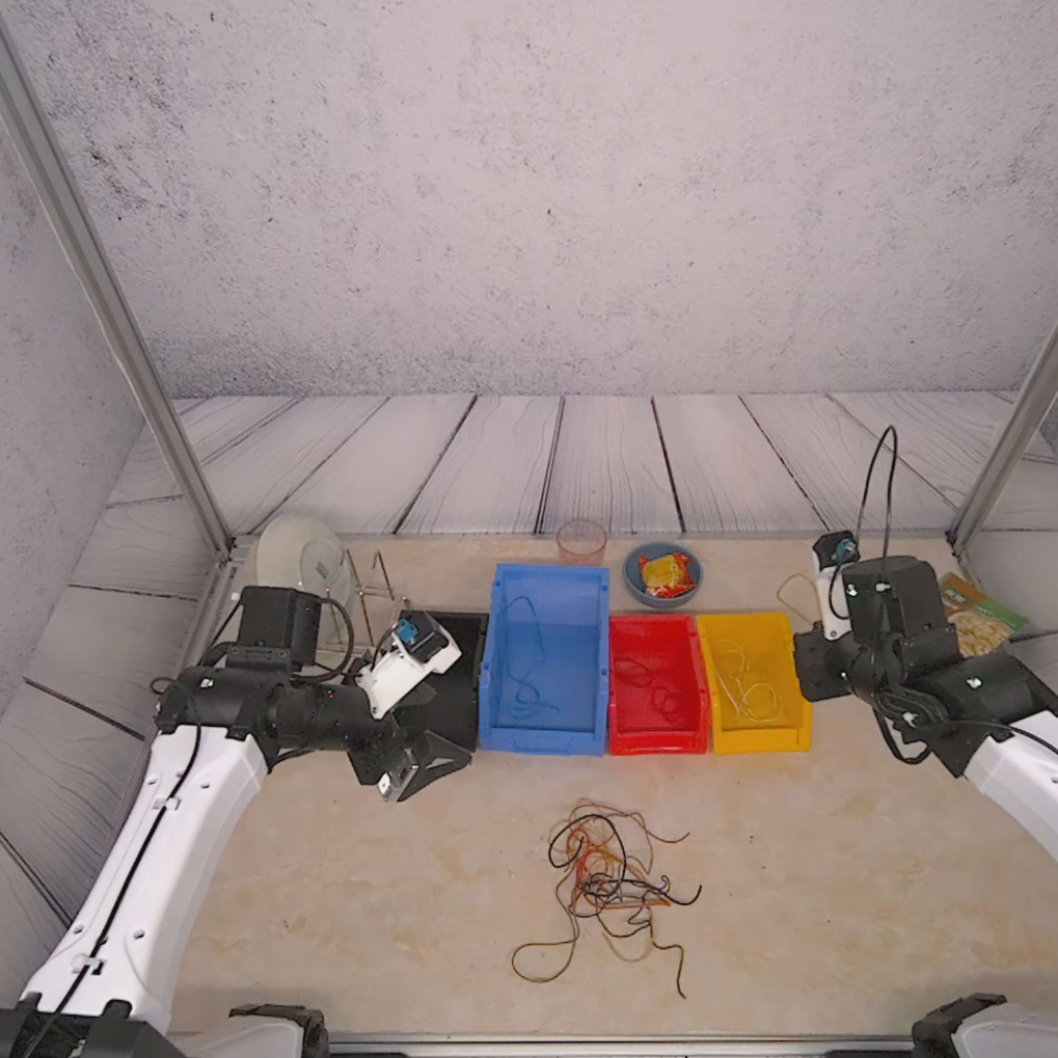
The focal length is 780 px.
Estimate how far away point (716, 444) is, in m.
1.135
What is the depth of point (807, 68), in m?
0.792
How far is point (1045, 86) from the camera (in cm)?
80.5
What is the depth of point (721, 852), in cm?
90.4
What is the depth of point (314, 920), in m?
0.861
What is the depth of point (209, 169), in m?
0.861
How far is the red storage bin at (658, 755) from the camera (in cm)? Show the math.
Opposite edges: (608, 756), (708, 754)
Real size ≈ 12.5 cm
Size in the image = sqrt((708 - 608)^2 + (756 - 754)^2) = 100 px
Depth = focal length * real size / size in the image = 780 * 12.5 / 100 = 97.5 cm
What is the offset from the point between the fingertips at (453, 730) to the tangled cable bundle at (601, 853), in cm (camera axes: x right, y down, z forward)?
15.1, 16.1, 12.9
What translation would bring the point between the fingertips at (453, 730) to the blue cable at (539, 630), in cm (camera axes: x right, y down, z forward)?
7.8, -7.9, 35.6
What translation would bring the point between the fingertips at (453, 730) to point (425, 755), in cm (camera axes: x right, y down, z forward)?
-1.1, 0.4, -9.8
